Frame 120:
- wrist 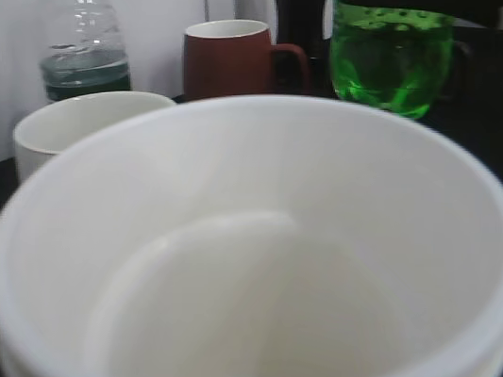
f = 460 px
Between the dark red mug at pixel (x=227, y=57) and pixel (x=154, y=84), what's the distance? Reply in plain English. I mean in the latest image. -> Somewhere around 13.1 cm.
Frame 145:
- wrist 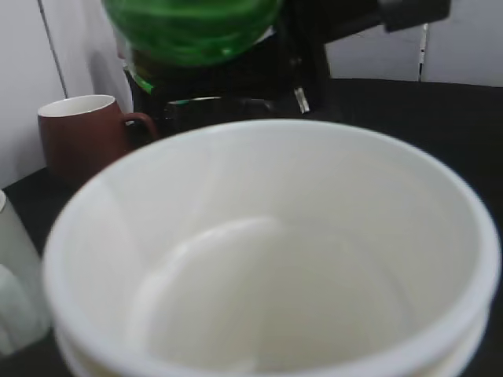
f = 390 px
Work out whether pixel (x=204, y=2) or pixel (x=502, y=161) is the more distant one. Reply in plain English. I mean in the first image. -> My answer is pixel (x=204, y=2).
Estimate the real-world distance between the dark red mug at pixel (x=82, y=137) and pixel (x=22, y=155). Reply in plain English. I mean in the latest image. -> About 10.4 cm, straight-line.
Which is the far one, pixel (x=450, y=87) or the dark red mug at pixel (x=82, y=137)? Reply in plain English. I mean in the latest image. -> I'd go with pixel (x=450, y=87).
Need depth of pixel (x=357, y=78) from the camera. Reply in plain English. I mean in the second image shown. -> About 67.8 cm.
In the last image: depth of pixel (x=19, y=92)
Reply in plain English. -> About 42.0 cm from the camera.
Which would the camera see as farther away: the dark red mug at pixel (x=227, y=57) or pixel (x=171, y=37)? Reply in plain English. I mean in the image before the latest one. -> It's pixel (x=171, y=37).
